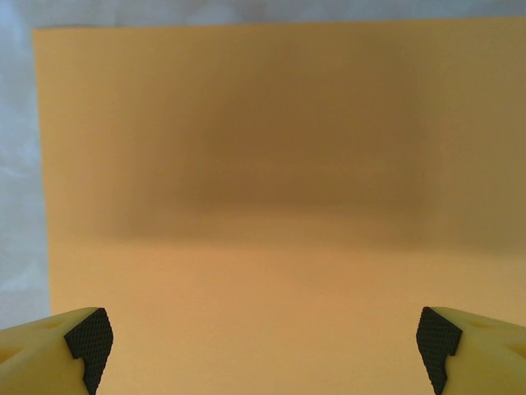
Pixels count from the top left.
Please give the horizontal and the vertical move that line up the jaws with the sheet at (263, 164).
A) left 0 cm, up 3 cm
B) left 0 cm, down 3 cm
A)
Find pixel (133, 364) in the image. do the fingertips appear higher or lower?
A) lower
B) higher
B)
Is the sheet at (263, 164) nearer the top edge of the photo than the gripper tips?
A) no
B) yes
B)
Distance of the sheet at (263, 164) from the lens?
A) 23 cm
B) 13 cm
B)
